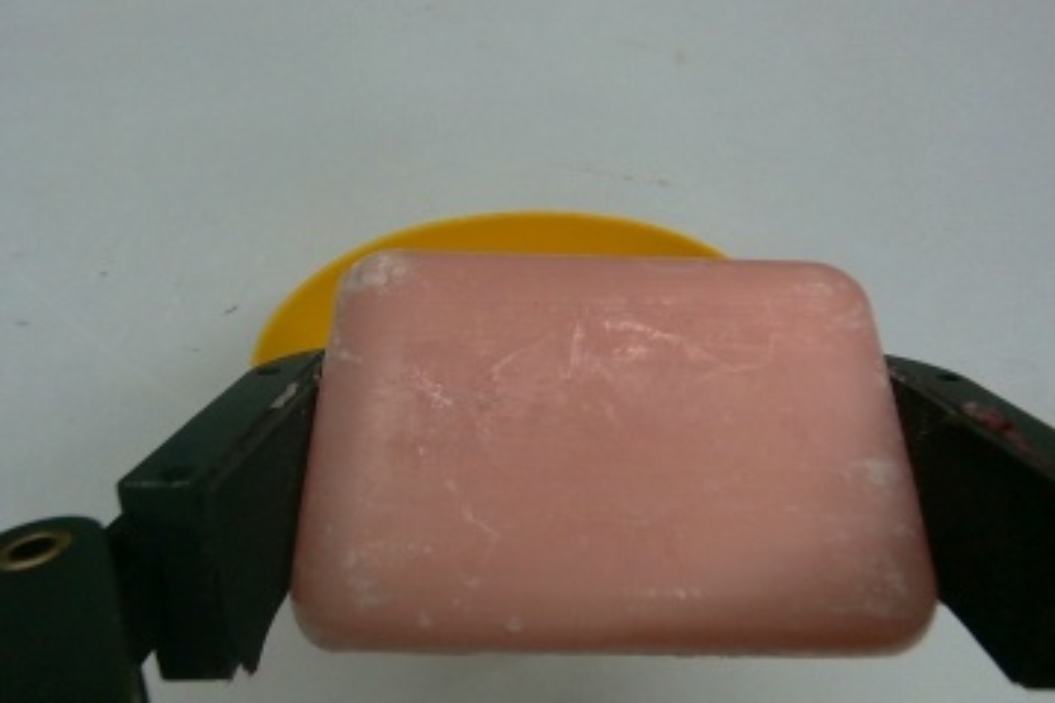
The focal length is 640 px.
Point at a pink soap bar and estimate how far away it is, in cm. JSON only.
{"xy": [607, 479], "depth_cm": 7.4}
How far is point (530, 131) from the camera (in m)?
0.249
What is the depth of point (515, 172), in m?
0.240
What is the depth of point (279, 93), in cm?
24.6
